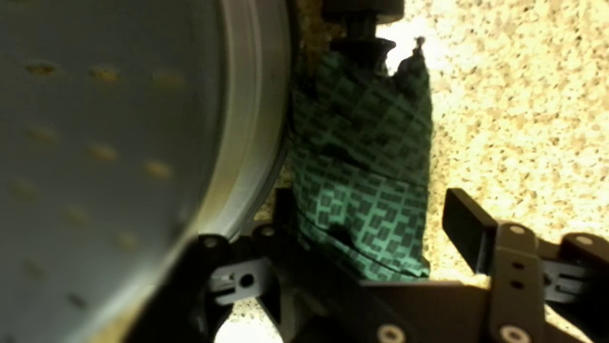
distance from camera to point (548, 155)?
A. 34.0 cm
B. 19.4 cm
B.
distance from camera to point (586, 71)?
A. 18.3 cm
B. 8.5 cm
A.
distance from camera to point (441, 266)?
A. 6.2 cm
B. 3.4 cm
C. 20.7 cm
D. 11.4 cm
C.
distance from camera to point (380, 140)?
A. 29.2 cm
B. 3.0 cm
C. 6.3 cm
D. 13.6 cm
D.
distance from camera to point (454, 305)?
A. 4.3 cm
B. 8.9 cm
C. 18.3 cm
B.
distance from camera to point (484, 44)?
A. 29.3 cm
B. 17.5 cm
B.
